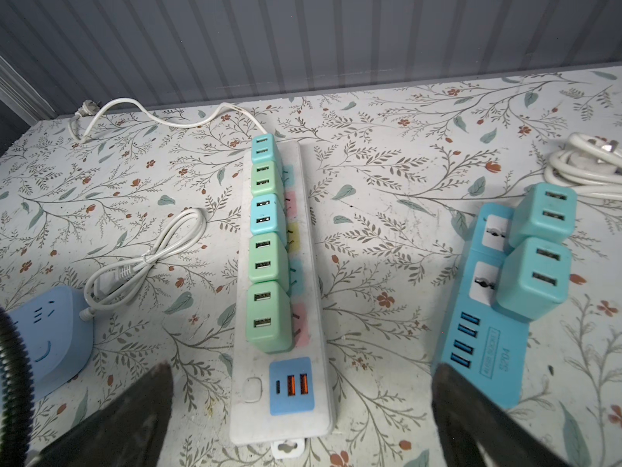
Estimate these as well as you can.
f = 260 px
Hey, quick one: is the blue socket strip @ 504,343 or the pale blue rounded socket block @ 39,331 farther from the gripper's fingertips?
the pale blue rounded socket block
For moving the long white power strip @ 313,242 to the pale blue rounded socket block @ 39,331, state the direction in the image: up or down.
down
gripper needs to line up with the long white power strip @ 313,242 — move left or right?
right
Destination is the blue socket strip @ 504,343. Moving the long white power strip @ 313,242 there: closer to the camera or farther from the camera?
closer
